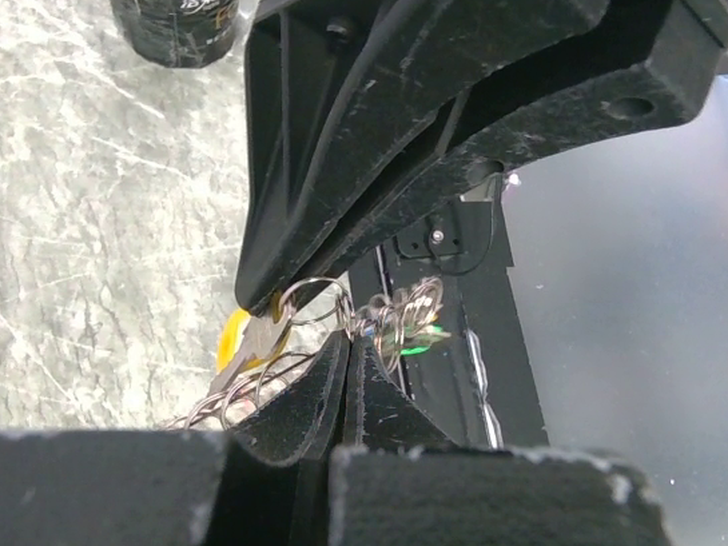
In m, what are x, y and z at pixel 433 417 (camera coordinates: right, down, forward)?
(0.058, 0.120, 0.430)

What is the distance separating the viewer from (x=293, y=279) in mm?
143

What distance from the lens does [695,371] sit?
1.665ft

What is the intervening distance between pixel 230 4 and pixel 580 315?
16.10 inches

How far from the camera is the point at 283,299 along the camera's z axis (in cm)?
14.5

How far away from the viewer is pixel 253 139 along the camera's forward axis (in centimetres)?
14.7

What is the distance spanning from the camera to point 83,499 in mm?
31

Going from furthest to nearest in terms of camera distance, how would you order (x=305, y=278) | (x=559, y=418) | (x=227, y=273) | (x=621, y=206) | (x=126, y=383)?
(x=621, y=206) → (x=559, y=418) → (x=227, y=273) → (x=126, y=383) → (x=305, y=278)

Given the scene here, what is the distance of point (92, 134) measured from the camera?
0.426 m

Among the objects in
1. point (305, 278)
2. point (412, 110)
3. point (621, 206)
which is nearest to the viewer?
point (412, 110)

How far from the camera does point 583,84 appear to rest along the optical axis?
0.280 ft

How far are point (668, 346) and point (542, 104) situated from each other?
0.506 metres

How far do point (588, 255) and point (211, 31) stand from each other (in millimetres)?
399

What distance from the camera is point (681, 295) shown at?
53.0 centimetres

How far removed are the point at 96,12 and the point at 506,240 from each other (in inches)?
16.35

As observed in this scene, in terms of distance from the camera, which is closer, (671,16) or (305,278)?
(671,16)

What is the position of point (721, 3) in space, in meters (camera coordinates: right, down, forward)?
(0.056, -0.042, 0.081)

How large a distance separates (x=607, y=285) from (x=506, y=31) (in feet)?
1.594

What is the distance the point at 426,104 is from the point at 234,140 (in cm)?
38.8

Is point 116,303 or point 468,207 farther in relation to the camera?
point 468,207

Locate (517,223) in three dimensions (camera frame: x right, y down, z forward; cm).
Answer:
(14.8, -4.7, 50.1)

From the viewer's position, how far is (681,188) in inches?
22.53

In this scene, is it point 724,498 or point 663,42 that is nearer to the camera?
point 663,42
